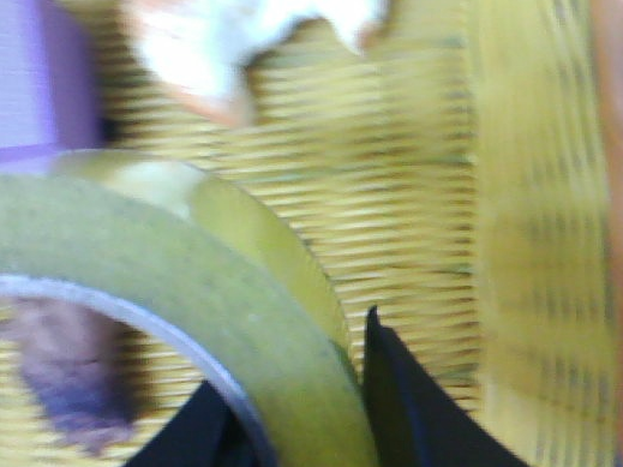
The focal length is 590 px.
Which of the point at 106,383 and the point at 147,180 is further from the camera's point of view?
the point at 106,383

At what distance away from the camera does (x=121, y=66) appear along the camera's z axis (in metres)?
0.254

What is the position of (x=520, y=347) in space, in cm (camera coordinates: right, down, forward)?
(7.6, 4.1, 21.8)

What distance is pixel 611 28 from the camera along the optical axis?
0.565ft

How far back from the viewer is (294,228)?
0.245 meters

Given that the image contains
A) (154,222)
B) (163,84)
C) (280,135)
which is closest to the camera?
(154,222)

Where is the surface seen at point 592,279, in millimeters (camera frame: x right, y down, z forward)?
(87, 14, 186)

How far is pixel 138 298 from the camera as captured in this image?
8.1cm

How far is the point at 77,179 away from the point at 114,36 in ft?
0.653

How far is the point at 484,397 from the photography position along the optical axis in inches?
9.20

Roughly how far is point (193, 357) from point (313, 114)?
0.178m

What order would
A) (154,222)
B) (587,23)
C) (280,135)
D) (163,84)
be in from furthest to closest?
1. (280,135)
2. (163,84)
3. (587,23)
4. (154,222)

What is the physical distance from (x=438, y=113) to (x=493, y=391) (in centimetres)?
11.1

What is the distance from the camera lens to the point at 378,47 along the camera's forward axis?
0.796 ft

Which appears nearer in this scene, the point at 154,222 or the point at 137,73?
the point at 154,222

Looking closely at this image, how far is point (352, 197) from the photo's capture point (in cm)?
24.3

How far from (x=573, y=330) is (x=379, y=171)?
0.306 feet

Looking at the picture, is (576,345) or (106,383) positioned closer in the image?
(576,345)

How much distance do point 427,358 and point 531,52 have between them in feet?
0.393

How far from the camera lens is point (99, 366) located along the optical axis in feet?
0.744

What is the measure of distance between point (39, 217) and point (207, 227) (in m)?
0.022

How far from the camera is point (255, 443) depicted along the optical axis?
0.079 m

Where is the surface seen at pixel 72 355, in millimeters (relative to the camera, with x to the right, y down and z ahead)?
(-90, 46, 223)
